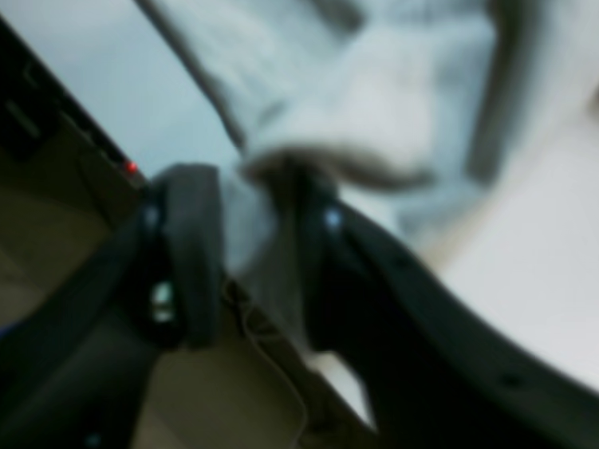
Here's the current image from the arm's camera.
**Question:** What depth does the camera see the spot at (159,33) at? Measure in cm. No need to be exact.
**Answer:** Around 15 cm.

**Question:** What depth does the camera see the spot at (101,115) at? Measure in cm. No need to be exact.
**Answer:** Around 15 cm.

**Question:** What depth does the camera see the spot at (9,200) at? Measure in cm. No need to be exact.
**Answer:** Around 75 cm.

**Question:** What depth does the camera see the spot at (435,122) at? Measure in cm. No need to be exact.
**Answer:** Around 14 cm.

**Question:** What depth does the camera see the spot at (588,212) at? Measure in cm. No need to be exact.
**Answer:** Around 16 cm.

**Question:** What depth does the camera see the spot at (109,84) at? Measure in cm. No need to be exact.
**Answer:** Around 15 cm.

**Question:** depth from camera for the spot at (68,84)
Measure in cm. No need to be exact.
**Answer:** Depth: 15 cm.

